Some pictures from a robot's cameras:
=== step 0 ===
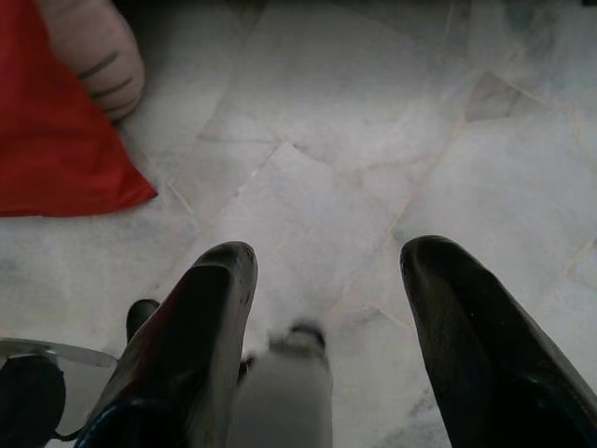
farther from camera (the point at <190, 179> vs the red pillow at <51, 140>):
the point at <190, 179>
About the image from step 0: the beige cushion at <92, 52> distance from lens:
532 millimeters
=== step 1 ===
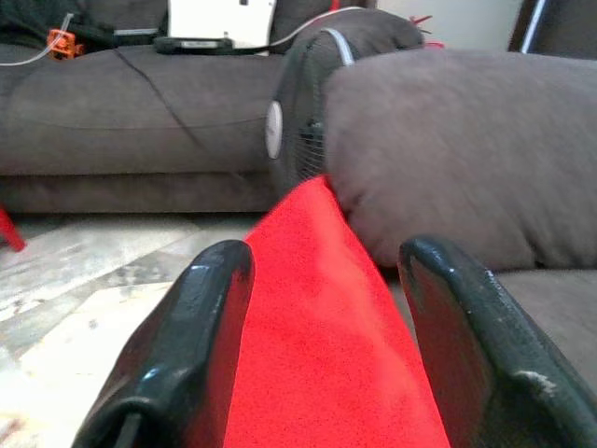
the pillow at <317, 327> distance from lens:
222 millimeters
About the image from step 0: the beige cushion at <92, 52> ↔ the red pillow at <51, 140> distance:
140 millimeters
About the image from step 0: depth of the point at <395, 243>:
642 millimeters
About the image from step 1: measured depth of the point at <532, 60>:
375 millimeters
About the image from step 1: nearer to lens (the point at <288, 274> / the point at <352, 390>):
the point at <352, 390>
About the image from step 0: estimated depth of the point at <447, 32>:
674 millimeters
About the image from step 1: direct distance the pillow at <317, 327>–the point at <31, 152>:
926 millimeters
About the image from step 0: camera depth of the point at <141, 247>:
667 millimeters
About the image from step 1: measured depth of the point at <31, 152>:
869 millimeters
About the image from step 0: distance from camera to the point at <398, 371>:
622 millimeters
